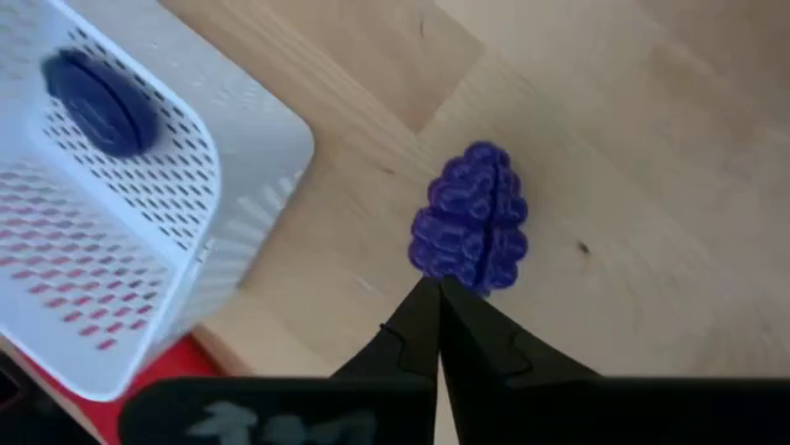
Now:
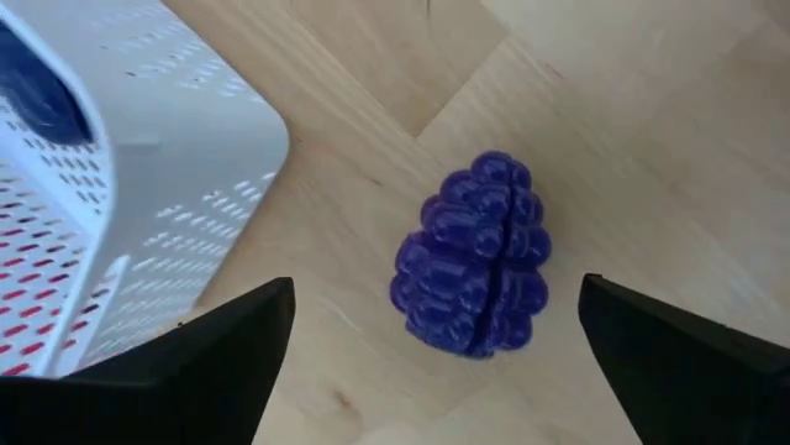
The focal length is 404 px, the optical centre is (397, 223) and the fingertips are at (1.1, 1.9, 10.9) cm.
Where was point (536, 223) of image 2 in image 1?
[515, 192]
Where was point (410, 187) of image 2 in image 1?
[416, 173]
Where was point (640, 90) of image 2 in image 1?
[587, 89]
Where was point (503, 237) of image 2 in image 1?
[491, 204]
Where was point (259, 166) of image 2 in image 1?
[293, 164]
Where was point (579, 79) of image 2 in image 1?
[543, 83]
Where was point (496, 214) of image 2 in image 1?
[485, 187]
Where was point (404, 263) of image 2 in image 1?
[419, 231]
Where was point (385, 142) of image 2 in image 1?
[393, 139]
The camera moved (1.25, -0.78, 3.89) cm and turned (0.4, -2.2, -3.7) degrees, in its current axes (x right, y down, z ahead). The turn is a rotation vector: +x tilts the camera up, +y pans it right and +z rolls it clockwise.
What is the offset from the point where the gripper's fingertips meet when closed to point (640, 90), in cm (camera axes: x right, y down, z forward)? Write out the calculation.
Same point in image 1: (587, 89)
Lens distortion: small
Without the rotation = (587, 89) rotated by (-0.4, 2.2, 3.7) degrees = (614, 103)
Parallax in x = 614 - 640 = -26 px
Pixels from centre = 614 - 397 = 217 px
Depth = (focal length × move right - pixels from centre × move ahead) / parallax = (404 × 1.25 - 217 × 3.89) / (-26) = (505 - 844.13) / (-26) = -339.13 / (-26) = 13.0 cm
Right of the camera = (x - centre x) × depth / focal length = (640 - 397) × 13.0 / 404 = 7.8 cm
Down from the camera = (y - centre y) × depth / focal length = (90 - 223) × 13.0 / 404 = -4.3 cm
From the fingertips = (right, down, depth) - fingertips = (7.8, -4.3, 13.0) - (1.1, 1.9, 10.9) = (6.7, -6.2, 2.1) cm
Would the fingertips close on that exact spot? no
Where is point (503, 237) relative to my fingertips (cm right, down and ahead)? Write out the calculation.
Same point in image 1: (491, 204)
Lens distortion: small
Without the rotation = (491, 204) rotated by (-0.4, 2.2, 3.7) degrees = (508, 213)
Parallax in y = 213 - 237 = -24 px
Pixels from centre = 213 - 223 = -10 px
Depth = (focal length × move down - pixels from centre × move ahead) / parallax = (404 × (-0.78) - (-10) × 3.89) / (-24) = (-315.12 - (-38.9)) / (-24) = -276.22 / (-24) = 11.5 cm
Right of the camera = (x - centre x) × depth / focal length = (503 - 397) × 11.5 / 404 = 3.0 cm
Down from the camera = (y - centre y) × depth / focal length = (237 - 223) × 11.5 / 404 = 0.4 cm
From the fingertips = (right, down, depth) - fingertips = (3.0, 0.4, 11.5) - (1.1, 1.9, 10.9) = (1.9, -1.5, 0.6) cm
Would the fingertips close on that exact spot? maybe
